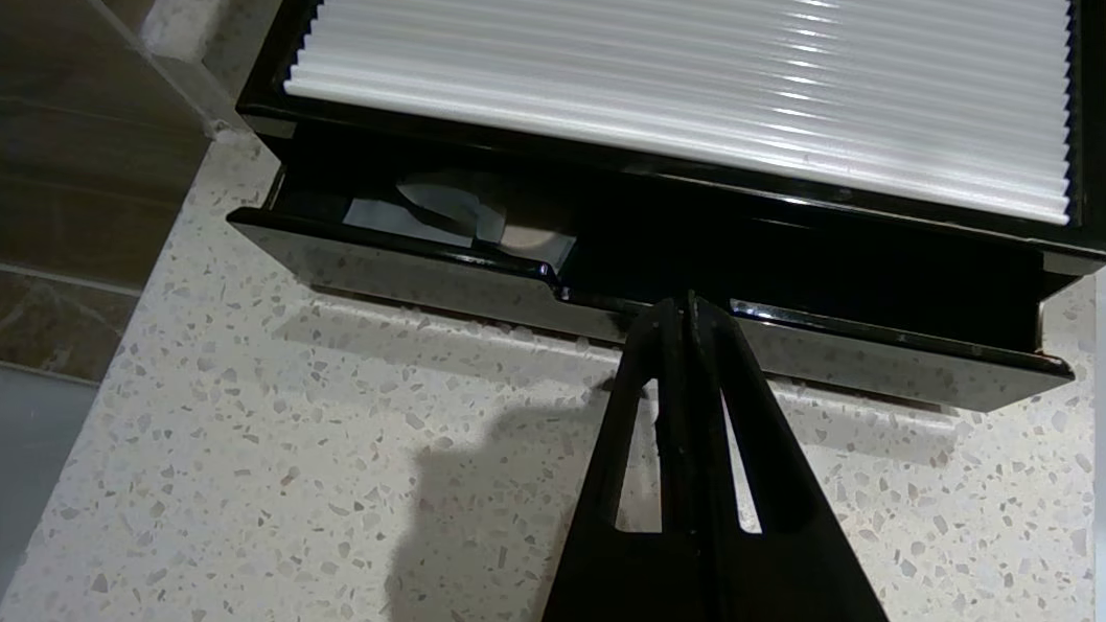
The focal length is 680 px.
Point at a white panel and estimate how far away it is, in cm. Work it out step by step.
Position in the image: (689, 76)
Endpoints: (286, 91), (1065, 97)
Span in pixels = √((1065 - 286)² + (97 - 91)²) = 779 px
True span ≈ 19.6 cm
Distance from the camera = focal length · true span / span in pixels = 680 · 19.6 / 779 = 17.1 cm
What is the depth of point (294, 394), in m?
0.215
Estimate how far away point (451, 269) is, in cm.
17.3
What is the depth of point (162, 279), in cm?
22.6
